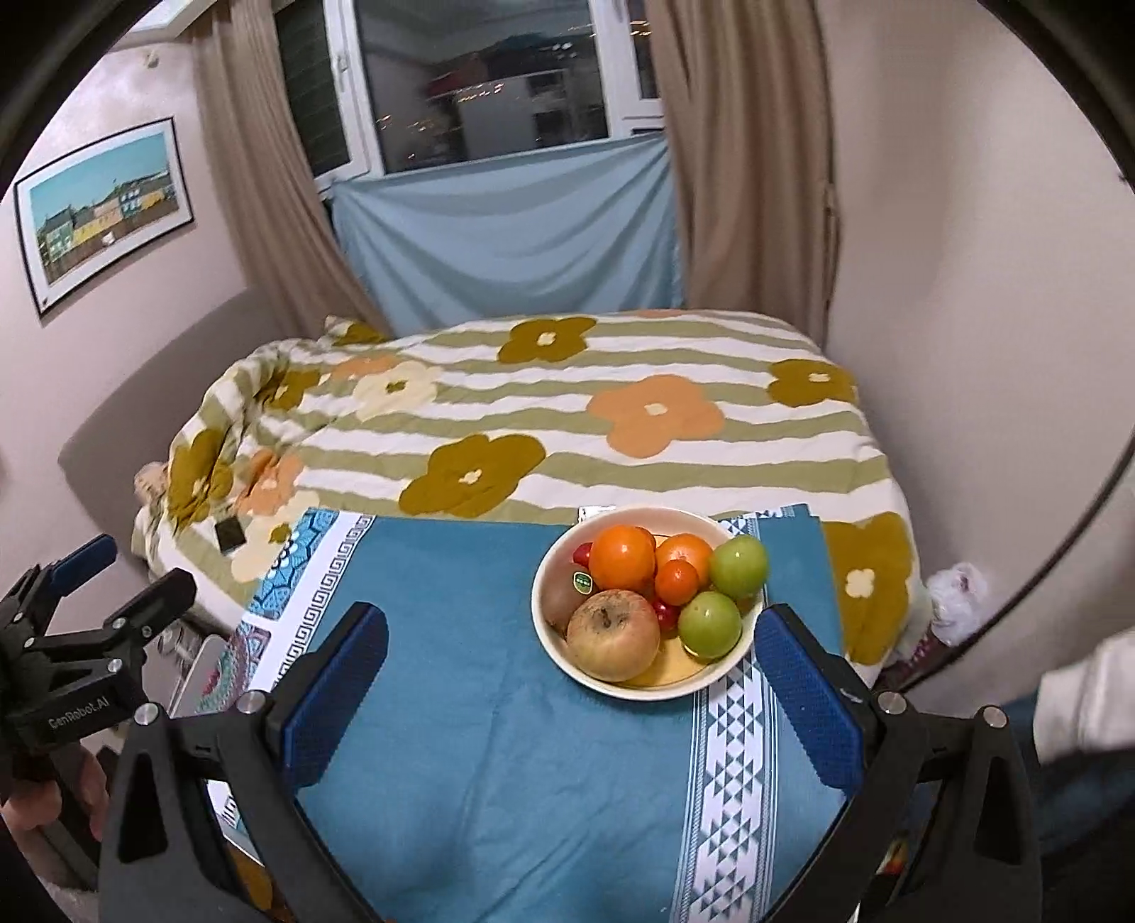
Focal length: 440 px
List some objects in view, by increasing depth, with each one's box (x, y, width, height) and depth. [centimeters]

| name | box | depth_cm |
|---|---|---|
| light blue cloth | [243, 506, 599, 417] | 28.5 |
| green fruit | [678, 591, 64, 69] | 31.1 |
| green fruit | [710, 535, 59, 65] | 32.2 |
| orange fruit | [655, 558, 45, 48] | 32.7 |
| small red tomato | [652, 599, 30, 35] | 34.0 |
| orange fruit | [589, 525, 66, 66] | 34.7 |
| orange fruit | [656, 533, 56, 56] | 36.4 |
| white bowl | [531, 506, 230, 195] | 40.3 |
| striped floral bedspread | [135, 311, 783, 354] | 93.3 |
| light blue cloth | [333, 134, 351, 203] | 134.6 |

